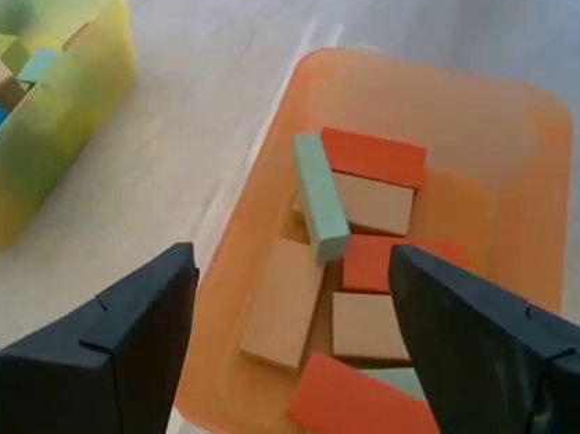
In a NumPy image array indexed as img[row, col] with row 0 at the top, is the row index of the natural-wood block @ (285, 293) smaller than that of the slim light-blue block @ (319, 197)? No
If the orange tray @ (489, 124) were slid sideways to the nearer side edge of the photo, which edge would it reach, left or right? Right
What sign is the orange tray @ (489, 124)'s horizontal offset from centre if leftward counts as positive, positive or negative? Negative
